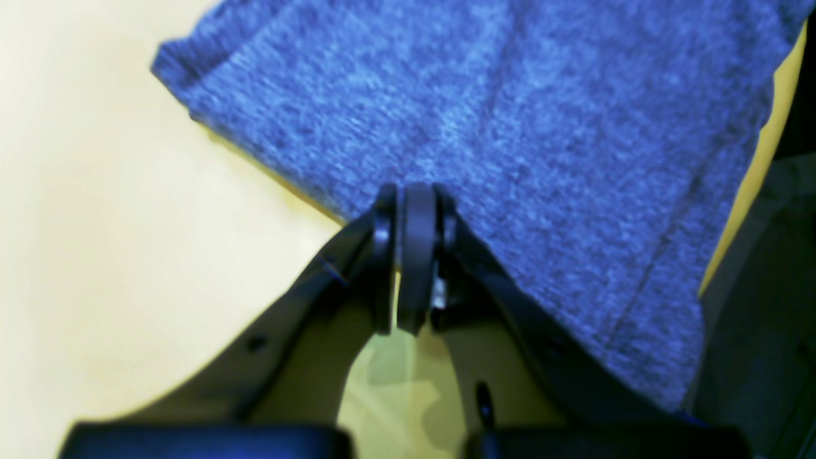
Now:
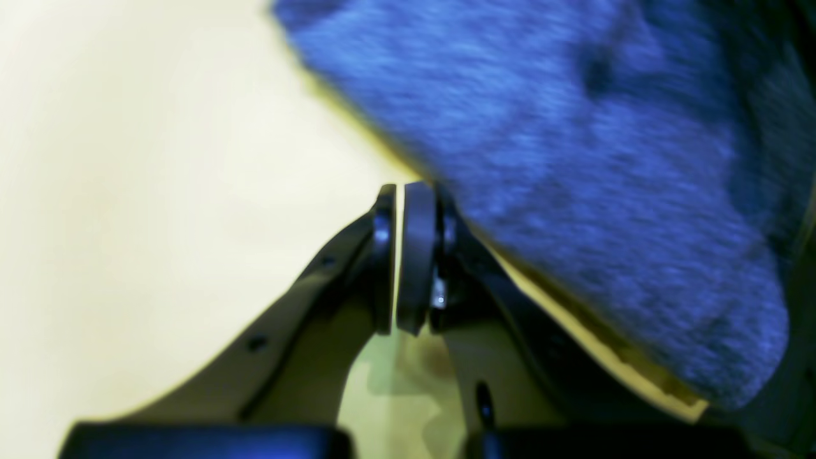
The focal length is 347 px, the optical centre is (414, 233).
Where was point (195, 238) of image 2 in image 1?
[120, 285]
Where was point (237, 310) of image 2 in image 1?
[165, 353]
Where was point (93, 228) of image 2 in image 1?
[17, 281]
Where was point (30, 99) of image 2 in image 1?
out of view
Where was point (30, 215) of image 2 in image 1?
out of view
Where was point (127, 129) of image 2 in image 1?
[47, 182]
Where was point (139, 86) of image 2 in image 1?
[58, 138]
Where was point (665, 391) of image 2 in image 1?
hidden
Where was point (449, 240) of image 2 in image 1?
on the gripper
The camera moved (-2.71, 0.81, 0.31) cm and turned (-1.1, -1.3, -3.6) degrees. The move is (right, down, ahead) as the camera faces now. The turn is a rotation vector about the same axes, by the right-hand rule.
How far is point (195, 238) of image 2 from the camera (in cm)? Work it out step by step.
In image 1: (120, 285)
Lens distortion: small
With the camera's turn undone = (120, 285) rotated by (1.1, 1.3, 3.6) degrees = (131, 259)
Shift in x = 131 − 195 = -64 px
Pixels from centre = 131 − 414 = -283 px
Depth = (focal length × move right − pixels from centre × move ahead) / shift = (347 × (-2.71) − (-283) × 0.31) / (-64) = (-940.37 − (-87.73)) / (-64) = -852.64 / (-64) = 13.3 cm
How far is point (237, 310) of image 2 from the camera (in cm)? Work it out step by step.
In image 1: (165, 353)
Lens distortion: small
With the camera's turn undone = (165, 353) rotated by (1.1, 1.3, 3.6) degrees = (172, 329)
Shift in x = 172 − 237 = -65 px
Pixels from centre = 172 − 414 = -242 px
Depth = (focal length × move right − pixels from centre × move ahead) / shift = (347 × (-2.71) − (-242) × 0.31) / (-65) = (-940.37 − (-75.02)) / (-65) = -865.35 / (-65) = 13.3 cm
